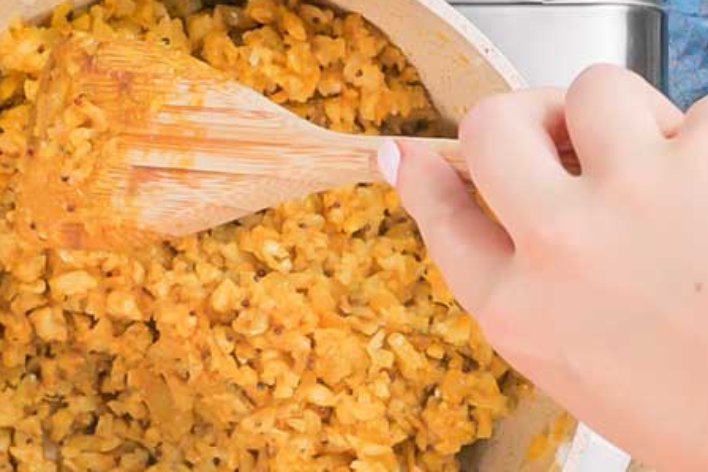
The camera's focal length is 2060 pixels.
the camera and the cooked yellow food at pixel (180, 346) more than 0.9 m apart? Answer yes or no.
no
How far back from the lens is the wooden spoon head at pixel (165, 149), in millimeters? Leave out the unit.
535
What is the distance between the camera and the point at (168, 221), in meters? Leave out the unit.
0.546
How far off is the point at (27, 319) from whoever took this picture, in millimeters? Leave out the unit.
581
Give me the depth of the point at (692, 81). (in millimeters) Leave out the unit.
657
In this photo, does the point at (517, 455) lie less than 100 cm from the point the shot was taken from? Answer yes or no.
yes
